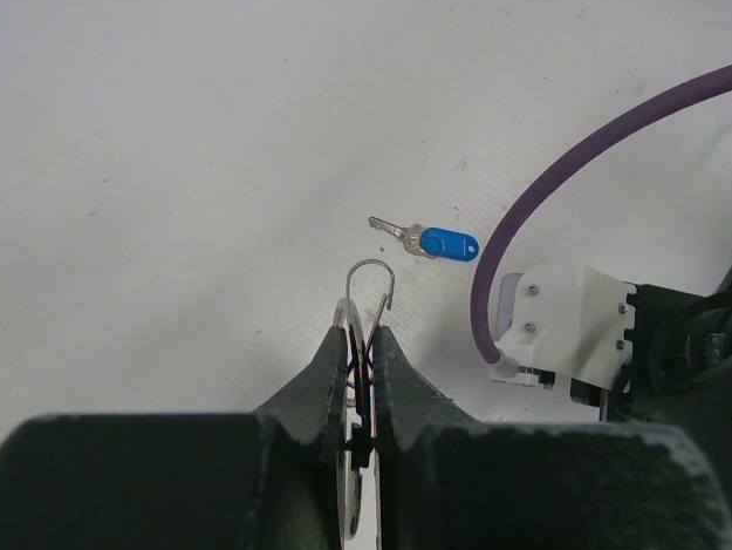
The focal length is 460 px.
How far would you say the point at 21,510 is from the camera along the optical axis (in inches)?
1.19

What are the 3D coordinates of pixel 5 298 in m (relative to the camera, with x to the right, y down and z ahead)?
(-0.240, 0.016, 0.302)

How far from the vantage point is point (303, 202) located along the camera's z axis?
35.4 centimetres

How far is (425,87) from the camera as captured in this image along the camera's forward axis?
0.397 meters

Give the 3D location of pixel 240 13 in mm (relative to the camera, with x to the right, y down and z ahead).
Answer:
(-105, -219, 384)

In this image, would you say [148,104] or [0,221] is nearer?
[0,221]

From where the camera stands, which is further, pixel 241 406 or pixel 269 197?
pixel 269 197

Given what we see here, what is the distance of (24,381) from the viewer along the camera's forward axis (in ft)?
0.960

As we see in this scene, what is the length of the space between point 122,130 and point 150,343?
0.531 feet

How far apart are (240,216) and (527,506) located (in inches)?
13.17

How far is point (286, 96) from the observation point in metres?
0.373

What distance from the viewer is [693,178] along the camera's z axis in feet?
1.392

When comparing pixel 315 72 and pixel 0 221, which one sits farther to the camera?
pixel 315 72

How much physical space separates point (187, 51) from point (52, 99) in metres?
0.107

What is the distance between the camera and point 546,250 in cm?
38.0

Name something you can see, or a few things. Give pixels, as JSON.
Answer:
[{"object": "keyring", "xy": [373, 275]}]

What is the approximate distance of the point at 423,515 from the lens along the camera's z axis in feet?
0.118

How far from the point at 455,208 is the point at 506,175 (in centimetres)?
5.8
